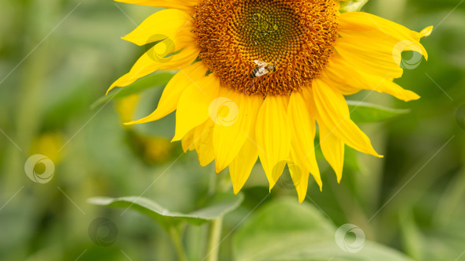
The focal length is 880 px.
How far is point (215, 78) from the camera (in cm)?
47.5
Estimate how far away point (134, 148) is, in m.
0.711
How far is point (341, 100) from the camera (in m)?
0.464
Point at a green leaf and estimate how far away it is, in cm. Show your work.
Position in the image: (171, 216)
Opposite edges: (88, 200), (234, 208)
Apparent size = √((234 - 88)² + (208 - 200)²) = 146 px
Real size ≈ 7.7 cm
Distance from the camera = focal length × real size / apparent size = 880 × 7.7 / 146 = 46.4 cm
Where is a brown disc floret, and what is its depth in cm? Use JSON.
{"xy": [265, 26], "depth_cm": 48.7}
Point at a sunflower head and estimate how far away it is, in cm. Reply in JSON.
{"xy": [268, 34], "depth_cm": 49.0}
